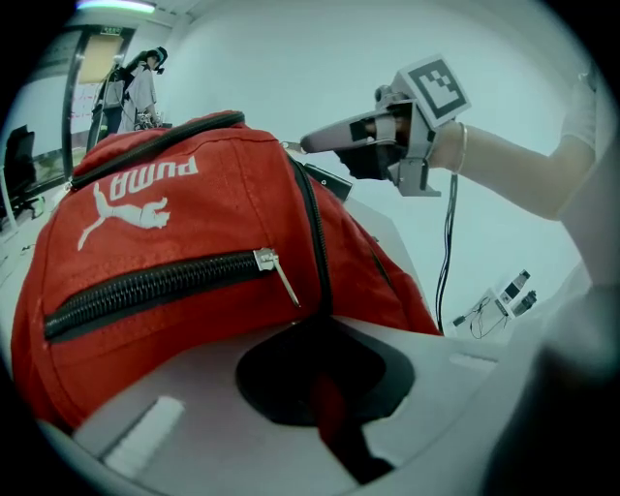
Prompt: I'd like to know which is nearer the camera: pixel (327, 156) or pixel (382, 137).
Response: pixel (382, 137)

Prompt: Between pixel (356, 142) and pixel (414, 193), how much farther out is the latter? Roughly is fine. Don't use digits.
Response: twenty-seven millimetres

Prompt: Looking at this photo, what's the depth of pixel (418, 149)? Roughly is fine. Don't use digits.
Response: one hundred twenty-two millimetres

